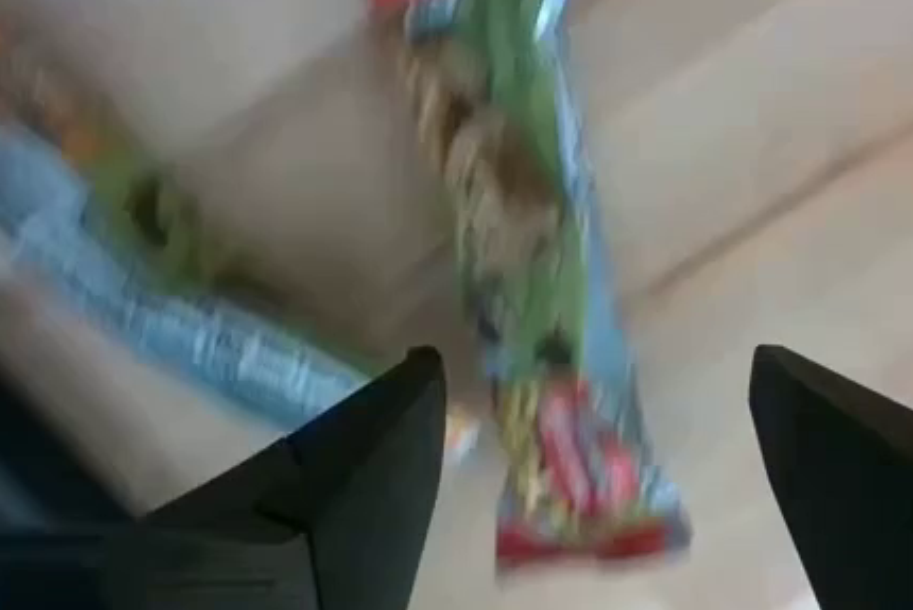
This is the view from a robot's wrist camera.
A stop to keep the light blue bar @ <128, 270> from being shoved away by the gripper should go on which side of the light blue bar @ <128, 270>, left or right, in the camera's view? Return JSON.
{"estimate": "left"}
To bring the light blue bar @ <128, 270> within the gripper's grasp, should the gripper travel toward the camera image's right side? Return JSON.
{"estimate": "no"}
